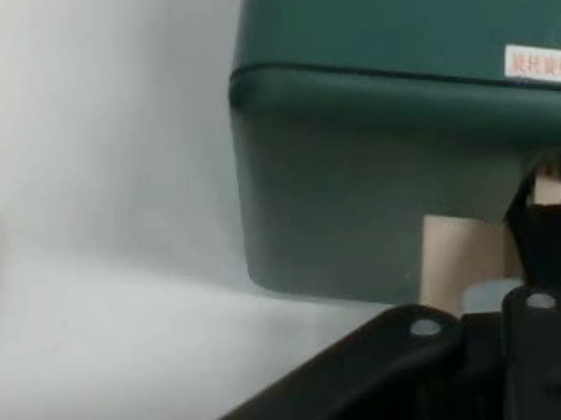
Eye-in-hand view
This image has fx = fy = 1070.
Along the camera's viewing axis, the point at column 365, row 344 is 14.1 centimetres out.
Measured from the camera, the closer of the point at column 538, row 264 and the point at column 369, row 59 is the point at column 538, row 264.
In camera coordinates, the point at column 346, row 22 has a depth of 20.1 centimetres.
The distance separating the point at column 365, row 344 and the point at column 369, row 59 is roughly 7.4 centimetres.
